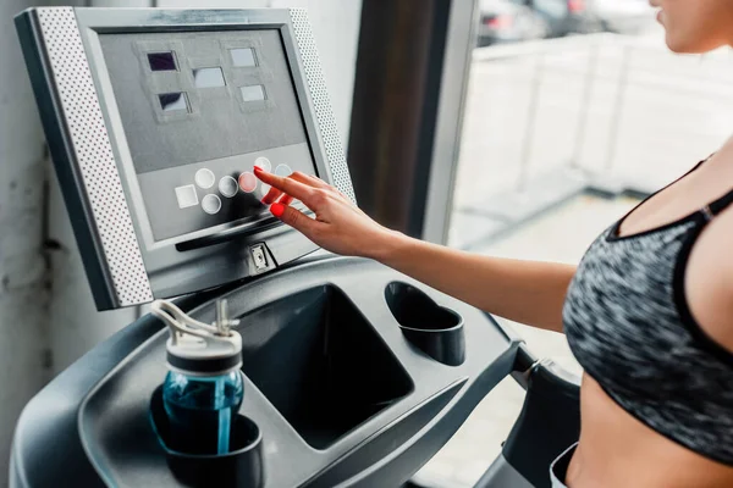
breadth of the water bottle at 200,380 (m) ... 0.083
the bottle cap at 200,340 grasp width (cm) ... 8.7
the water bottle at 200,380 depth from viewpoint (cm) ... 146.6
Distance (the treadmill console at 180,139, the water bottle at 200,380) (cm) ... 33.2
